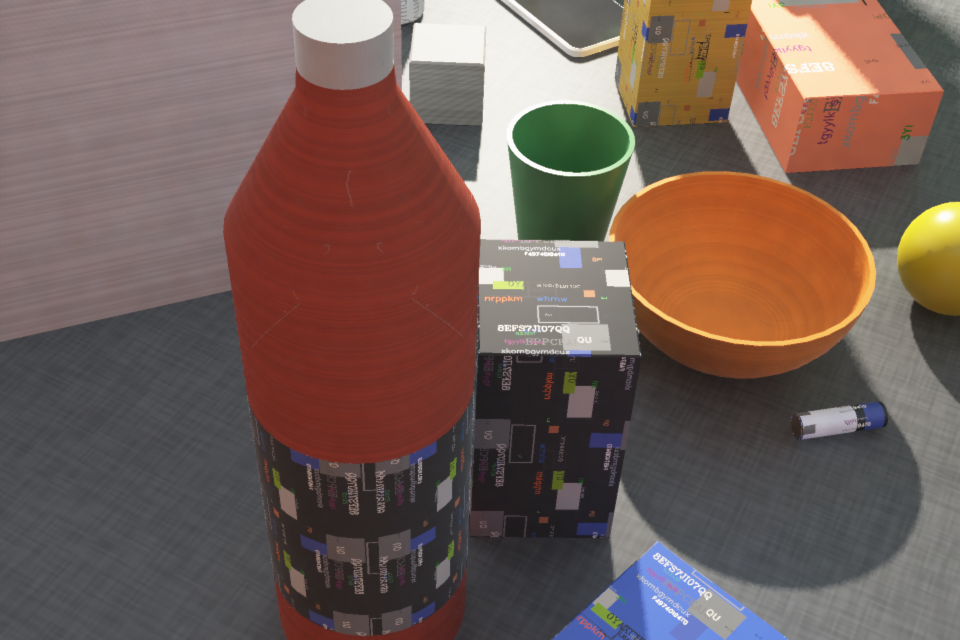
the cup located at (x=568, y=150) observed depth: 76.2 cm
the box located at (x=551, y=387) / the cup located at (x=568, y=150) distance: 26.5 cm
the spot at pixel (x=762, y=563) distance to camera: 60.6 cm
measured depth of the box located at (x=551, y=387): 53.5 cm
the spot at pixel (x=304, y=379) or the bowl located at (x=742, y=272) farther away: the bowl located at (x=742, y=272)
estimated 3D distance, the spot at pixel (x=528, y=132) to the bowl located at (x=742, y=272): 15.5 cm
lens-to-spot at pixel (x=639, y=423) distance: 66.9 cm
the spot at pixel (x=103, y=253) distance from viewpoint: 68.3 cm
